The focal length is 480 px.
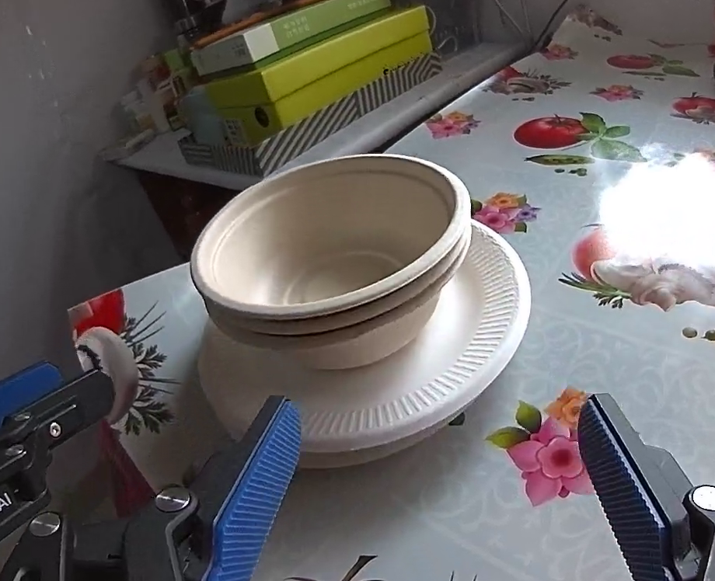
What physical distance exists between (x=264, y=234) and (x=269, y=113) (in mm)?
296

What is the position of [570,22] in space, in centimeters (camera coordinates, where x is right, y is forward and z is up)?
(29.6, 56.6, 39.3)

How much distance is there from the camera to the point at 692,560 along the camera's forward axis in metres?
0.056

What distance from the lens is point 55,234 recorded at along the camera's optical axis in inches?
36.10

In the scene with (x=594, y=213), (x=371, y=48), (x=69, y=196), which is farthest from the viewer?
(x=69, y=196)

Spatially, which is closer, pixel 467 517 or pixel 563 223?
pixel 467 517

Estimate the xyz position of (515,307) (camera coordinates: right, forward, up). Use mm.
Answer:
(74, 217, -9)

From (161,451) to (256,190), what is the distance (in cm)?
15.4

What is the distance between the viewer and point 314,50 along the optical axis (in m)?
0.492

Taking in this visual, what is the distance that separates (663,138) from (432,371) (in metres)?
0.296

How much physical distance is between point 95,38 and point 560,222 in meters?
1.042

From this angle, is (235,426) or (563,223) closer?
(235,426)

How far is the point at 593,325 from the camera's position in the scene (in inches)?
8.53

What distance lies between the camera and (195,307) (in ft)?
1.025

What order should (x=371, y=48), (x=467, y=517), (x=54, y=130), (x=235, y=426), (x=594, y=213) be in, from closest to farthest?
1. (x=467, y=517)
2. (x=235, y=426)
3. (x=594, y=213)
4. (x=371, y=48)
5. (x=54, y=130)

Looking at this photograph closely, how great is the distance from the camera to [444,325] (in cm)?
23.6

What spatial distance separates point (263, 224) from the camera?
10.27 inches

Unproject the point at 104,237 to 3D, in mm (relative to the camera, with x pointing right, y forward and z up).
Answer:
(-594, 1001, 117)

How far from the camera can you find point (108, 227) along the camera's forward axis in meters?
1.002

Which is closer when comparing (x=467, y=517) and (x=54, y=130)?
(x=467, y=517)

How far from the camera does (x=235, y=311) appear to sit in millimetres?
181

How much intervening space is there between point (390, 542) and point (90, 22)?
1119 millimetres

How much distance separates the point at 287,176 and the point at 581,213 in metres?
0.188
